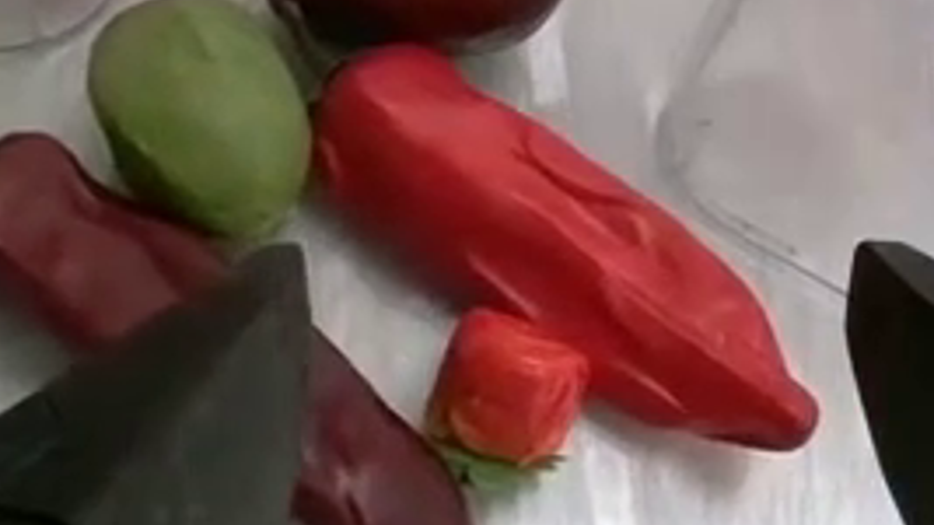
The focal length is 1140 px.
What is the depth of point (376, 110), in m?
0.243
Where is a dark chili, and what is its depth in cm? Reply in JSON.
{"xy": [68, 246], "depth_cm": 21.2}
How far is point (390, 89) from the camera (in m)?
0.245
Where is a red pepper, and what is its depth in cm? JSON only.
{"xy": [547, 239], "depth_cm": 24.0}
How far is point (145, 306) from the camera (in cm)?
20.9
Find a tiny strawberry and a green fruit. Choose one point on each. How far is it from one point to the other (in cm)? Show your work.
Tiny strawberry: at (508, 386), depth ≈ 22.2 cm
Green fruit: at (201, 113), depth ≈ 22.7 cm
Offset across the image ≈ 8.1 cm
Depth offset = 22.7 - 22.2 = 0.5 cm
Straight-line distance = √(offset across the image² + depth offset²) = √(8.1² + 0.5²) = 8.1 cm
